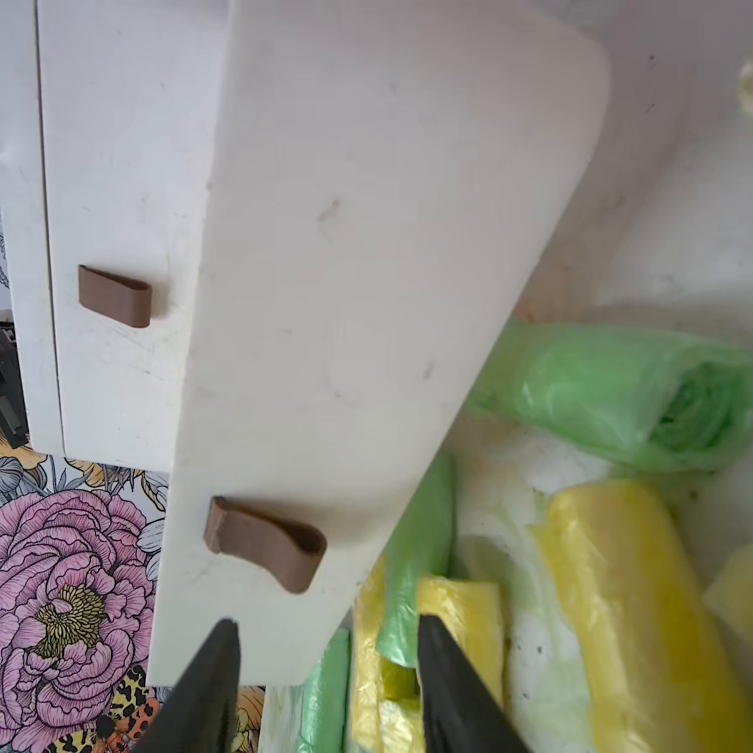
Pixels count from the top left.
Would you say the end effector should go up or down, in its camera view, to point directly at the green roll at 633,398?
Up, as the camera sees it.
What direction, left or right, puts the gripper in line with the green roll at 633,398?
My answer: right.
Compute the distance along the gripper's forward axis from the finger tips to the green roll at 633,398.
Roughly 3.3 centimeters.
